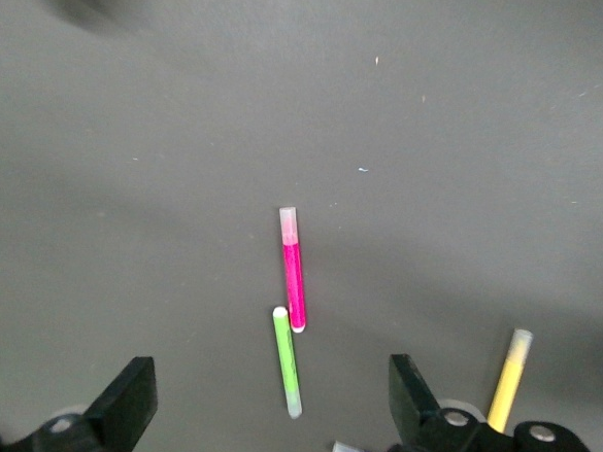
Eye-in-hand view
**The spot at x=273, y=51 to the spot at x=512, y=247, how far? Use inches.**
11.5

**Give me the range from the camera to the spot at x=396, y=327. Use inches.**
16.5

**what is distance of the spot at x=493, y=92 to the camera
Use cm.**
35.2

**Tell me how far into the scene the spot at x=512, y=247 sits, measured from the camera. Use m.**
0.388

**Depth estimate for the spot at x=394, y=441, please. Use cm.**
45.5

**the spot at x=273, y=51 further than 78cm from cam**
No.

